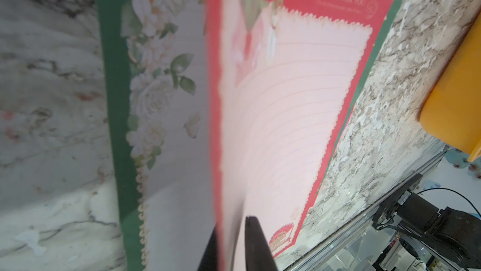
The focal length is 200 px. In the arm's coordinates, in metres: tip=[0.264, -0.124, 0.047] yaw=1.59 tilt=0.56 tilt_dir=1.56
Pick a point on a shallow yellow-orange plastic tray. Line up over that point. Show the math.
Shallow yellow-orange plastic tray: pixel (471, 106)
Where the gripper would land: (207, 178)
Error right in the image ~ 0.326 m
Error up in the image ~ -0.020 m, after correcting for the viewing angle (in raw pixels, the point is above the landing spot)
Image right, in the arm's axes = (cos(yaw), sin(yaw)) = (cos(1.59), sin(1.59)) = (-0.019, 1.000)
Image up, in the arm's axes = (-sin(yaw), cos(yaw)) = (-1.000, -0.019)
Move = error right * image right + error up * image up = 0.326 * (-0.019, 1.000) + (-0.020) * (-1.000, -0.019) = (0.014, 0.326) m
Goal = tip + move = (0.264, -0.124) + (0.014, 0.326) = (0.278, 0.202) m
Distance to move = sqrt(0.014**2 + 0.326**2) = 0.326 m
Lined up already (within 0.02 m)? 0.326 >= 0.02, so no
